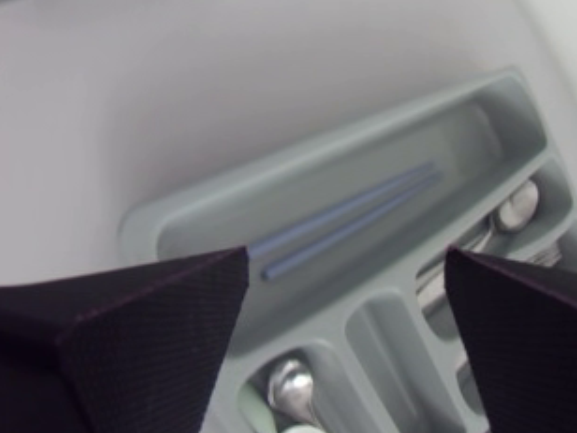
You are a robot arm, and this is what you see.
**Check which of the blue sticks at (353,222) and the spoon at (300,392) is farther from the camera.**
blue sticks

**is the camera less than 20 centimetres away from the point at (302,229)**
no

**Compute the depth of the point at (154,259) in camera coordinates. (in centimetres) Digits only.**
18.6

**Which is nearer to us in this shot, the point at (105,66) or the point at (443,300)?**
point at (105,66)

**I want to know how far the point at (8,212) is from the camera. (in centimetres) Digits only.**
18.5

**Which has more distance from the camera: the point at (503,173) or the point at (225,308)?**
point at (503,173)

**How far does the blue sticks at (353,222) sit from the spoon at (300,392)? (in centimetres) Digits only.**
11.5

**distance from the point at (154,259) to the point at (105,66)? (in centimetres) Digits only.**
12.0

